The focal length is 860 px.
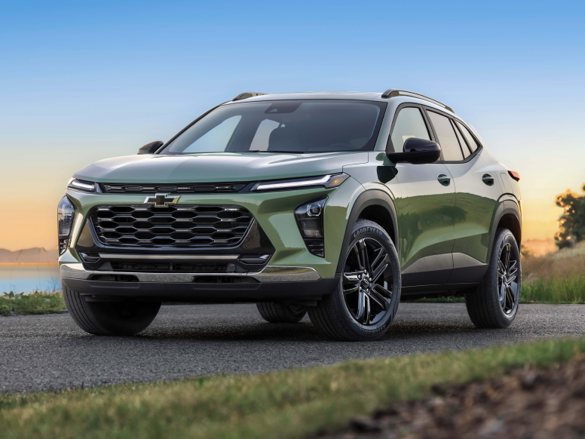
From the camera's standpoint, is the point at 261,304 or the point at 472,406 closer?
the point at 472,406

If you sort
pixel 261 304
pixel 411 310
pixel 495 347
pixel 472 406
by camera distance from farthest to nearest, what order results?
pixel 411 310 > pixel 261 304 > pixel 495 347 > pixel 472 406

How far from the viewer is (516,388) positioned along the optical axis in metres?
2.94

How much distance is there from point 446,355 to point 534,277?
18.9 m

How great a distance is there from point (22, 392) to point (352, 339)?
9.12ft

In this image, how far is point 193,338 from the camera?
7447mm

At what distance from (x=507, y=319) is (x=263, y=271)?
368cm

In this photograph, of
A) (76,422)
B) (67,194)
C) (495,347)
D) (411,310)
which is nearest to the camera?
(76,422)

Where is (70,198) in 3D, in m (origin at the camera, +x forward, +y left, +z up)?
(7.00, 1.81, 0.18)

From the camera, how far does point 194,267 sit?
652cm

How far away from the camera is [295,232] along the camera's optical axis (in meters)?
6.39

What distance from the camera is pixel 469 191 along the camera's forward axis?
846 cm

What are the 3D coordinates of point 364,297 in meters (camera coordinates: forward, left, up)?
(6.87, -0.58, -0.63)

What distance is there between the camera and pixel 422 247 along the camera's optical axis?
765 cm

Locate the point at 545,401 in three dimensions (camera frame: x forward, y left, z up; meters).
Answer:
(2.73, -0.81, -0.58)

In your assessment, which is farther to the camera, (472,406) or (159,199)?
(159,199)

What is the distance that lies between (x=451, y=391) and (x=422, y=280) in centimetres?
464

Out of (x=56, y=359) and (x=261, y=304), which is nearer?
(x=56, y=359)

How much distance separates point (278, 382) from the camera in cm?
373

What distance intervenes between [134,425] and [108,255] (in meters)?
3.64

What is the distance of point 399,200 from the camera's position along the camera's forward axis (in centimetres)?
735

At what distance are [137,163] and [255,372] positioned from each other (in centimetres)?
259

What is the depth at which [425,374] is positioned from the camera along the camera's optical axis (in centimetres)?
336
